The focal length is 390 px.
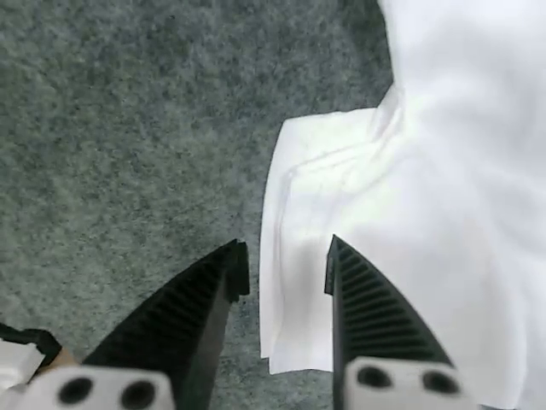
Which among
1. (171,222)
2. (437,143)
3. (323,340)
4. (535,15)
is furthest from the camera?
(323,340)

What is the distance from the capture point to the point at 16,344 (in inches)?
7.09

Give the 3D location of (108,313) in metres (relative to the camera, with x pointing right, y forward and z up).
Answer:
(-0.072, 0.177, -0.052)

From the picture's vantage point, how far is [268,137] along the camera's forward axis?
0.441ft

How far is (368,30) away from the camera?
0.385 ft

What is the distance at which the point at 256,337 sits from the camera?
18.0 cm

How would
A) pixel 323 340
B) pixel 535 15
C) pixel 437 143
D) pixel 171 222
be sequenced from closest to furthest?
pixel 535 15 < pixel 437 143 < pixel 171 222 < pixel 323 340

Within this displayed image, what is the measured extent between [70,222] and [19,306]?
0.057 m

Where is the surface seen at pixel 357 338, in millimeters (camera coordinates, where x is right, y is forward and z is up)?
(20, 88, -31)

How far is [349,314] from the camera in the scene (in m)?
0.096

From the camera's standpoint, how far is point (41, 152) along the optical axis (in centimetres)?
14.1

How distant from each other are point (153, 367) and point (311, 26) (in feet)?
0.333

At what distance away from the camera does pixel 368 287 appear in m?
0.107

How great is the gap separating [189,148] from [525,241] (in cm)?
12.8

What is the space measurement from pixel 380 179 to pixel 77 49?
0.110m

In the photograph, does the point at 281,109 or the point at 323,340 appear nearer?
the point at 281,109

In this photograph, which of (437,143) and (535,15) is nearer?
(535,15)

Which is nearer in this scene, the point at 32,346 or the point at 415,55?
the point at 415,55

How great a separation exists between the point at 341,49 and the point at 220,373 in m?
0.158

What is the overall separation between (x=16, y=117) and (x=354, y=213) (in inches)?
4.91

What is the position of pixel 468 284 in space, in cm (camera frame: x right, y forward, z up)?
(8.0, 15.5, -3.4)

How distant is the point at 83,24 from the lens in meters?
0.120

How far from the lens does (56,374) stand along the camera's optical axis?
0.075 metres
